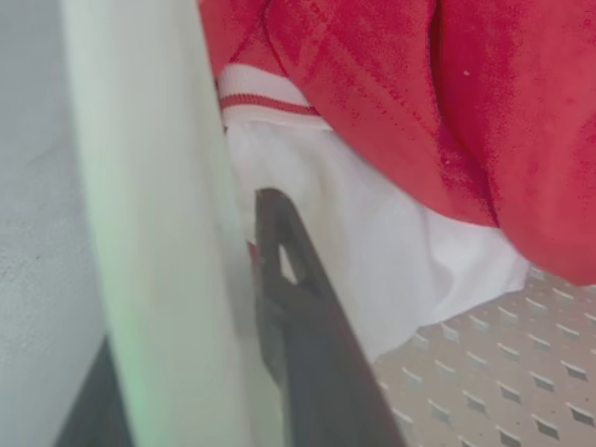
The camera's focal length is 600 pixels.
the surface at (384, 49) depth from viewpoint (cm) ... 16.0
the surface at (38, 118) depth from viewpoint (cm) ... 34.0
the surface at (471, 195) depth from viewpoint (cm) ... 16.7
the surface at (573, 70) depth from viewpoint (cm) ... 15.4
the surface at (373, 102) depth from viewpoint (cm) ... 16.2
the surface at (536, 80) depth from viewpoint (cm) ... 15.1
